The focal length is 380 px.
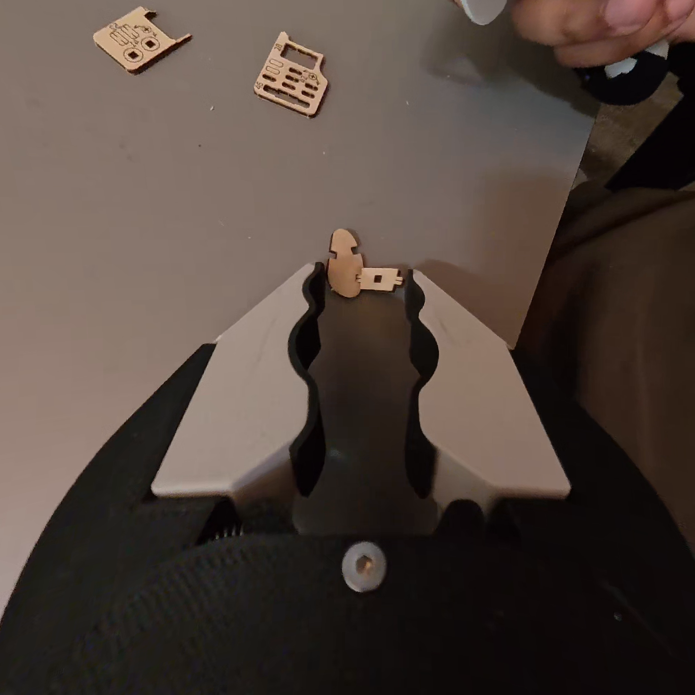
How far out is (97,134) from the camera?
0.486 feet

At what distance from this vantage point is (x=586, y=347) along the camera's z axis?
6.50 inches

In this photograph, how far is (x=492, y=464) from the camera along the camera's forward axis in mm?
68

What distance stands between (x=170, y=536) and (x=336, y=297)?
10.7 centimetres

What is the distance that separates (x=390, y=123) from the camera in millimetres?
170

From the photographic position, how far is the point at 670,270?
166mm

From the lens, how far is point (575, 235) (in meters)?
0.20

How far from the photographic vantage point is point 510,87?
185 millimetres

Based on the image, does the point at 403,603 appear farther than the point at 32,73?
No

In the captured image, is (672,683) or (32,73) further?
(32,73)

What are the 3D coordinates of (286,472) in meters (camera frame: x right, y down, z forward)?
(-0.010, 0.022, 0.071)

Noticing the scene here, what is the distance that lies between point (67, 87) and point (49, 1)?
4.3 cm

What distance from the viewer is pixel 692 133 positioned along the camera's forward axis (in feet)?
0.83

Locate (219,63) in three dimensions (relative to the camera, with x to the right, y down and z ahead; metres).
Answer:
(-0.057, -0.127, 0.160)

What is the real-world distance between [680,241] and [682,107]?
17.5cm

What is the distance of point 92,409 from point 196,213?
0.08 meters

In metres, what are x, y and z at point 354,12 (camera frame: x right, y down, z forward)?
(0.004, -0.171, 0.175)

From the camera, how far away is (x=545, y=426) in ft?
0.24

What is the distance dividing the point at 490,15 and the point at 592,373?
5.74 inches
